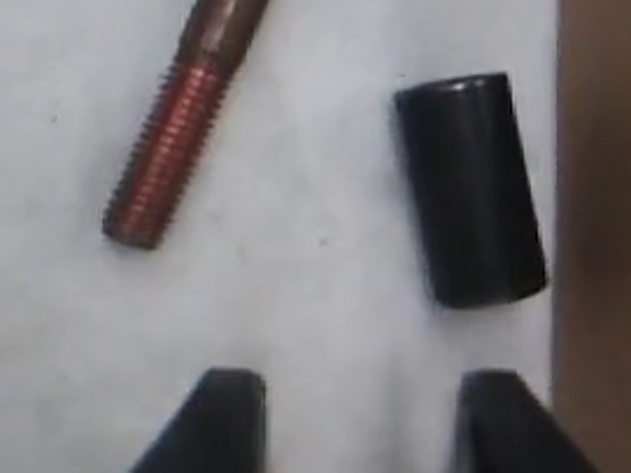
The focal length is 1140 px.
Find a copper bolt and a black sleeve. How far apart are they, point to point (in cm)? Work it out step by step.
Copper bolt: pixel (243, 3), depth ≈ 15.7 cm
Black sleeve: pixel (469, 189), depth ≈ 16.3 cm
Gap across the image ≈ 4.1 cm
Depth gap = 16.3 - 15.7 = 0.6 cm
Distance = √(gap across the image² + depth gap²) = √(4.1² + 0.6²) = 4.1 cm
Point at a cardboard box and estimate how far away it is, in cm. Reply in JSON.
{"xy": [613, 52], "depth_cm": 16.4}
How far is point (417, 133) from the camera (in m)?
0.165
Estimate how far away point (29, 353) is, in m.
0.157
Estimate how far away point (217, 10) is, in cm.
15.6
